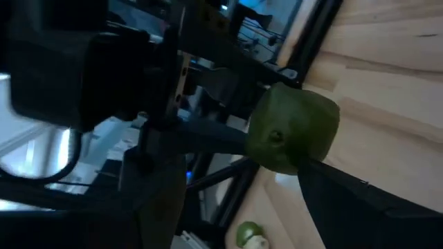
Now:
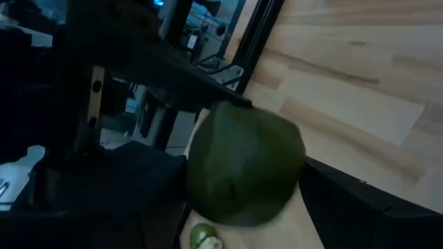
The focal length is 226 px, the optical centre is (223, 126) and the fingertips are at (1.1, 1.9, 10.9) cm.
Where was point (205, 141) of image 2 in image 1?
[264, 104]
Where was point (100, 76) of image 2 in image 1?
[186, 65]
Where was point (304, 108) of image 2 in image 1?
[363, 107]
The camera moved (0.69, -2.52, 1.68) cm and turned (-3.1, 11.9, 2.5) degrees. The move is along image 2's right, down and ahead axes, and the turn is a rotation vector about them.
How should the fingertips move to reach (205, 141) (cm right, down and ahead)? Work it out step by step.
In image 1: (264, 104)
Lens distortion: small
With the camera's turn undone = (264, 104) rotated by (3.1, -11.9, -2.5) degrees = (215, 91)
Shift in y = 91 - 141 = -50 px
Pixels from centre = 91 - 126 = -35 px
Depth = (focal length * move down - pixels from centre * move ahead) / shift = (226 * (-2.52) - (-35) * 1.68) / (-50) = (-569.52 - (-58.8)) / (-50) = -510.72 / (-50) = 10.2 cm
Right of the camera = (x - centre x) * depth / focal length = (205 - 223) * 10.2 / 226 = -0.8 cm
Down from the camera = (y - centre y) * depth / focal length = (141 - 126) * 10.2 / 226 = 0.7 cm
From the fingertips = (right, down, depth) - fingertips = (-0.8, 0.7, 10.2) - (1.1, 1.9, 10.9) = (-1.9, -1.2, -0.7) cm
If I closed now, would that point be between the fingertips? maybe
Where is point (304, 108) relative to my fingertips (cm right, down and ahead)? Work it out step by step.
In image 1: (363, 107)
Lens distortion: small
With the camera's turn undone = (363, 107) rotated by (3.1, -11.9, -2.5) degrees = (304, 92)
Shift in y = 92 - 108 = -16 px
Pixels from centre = 92 - 126 = -34 px
Depth = (focal length * move down - pixels from centre * move ahead) / shift = (226 * (-2.52) - (-34) * 1.68) / (-16) = (-569.52 - (-57.12)) / (-16) = -512.4 / (-16) = 32.0 cm
Right of the camera ≈ 11.6 cm
Down from the camera ≈ -2.4 cm
From the fingertips = (right, down, depth) - fingertips = (11.6, -2.4, 32.0) - (1.1, 1.9, 10.9) = (10.5, -4.3, 21.1) cm
If I closed now, would that point be between the fingertips? no
